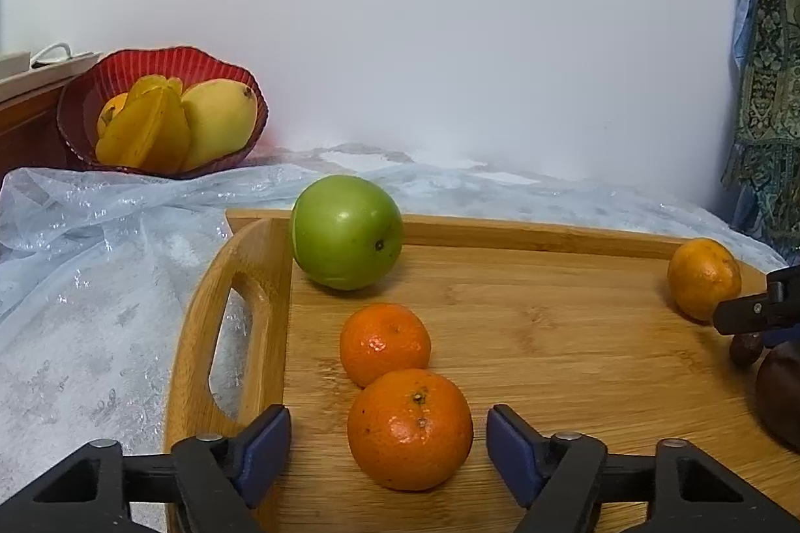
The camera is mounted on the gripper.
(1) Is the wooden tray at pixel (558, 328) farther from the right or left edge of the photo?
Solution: left
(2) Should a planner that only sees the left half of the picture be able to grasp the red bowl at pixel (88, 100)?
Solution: yes
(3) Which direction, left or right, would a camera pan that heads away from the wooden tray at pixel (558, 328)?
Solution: left
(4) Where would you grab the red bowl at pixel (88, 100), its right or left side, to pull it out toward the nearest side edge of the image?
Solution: left
